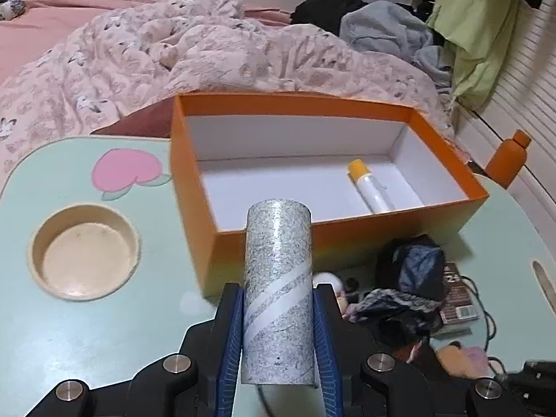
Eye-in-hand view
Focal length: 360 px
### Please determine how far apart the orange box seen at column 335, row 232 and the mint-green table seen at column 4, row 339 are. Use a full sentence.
distance from the orange box to the mint-green table is roughly 208 mm

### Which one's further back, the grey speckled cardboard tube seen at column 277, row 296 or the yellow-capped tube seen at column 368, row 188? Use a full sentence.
As for the grey speckled cardboard tube seen at column 277, row 296 and the yellow-capped tube seen at column 368, row 188, the farther away is the yellow-capped tube.

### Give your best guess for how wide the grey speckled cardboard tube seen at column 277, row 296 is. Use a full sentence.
The grey speckled cardboard tube seen at column 277, row 296 has a width of 21 mm.

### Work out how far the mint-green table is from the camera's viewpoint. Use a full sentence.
Seen from the camera, the mint-green table lies at a depth of 153 mm.

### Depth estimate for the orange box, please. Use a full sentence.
The range from the camera to the orange box is 203 mm.

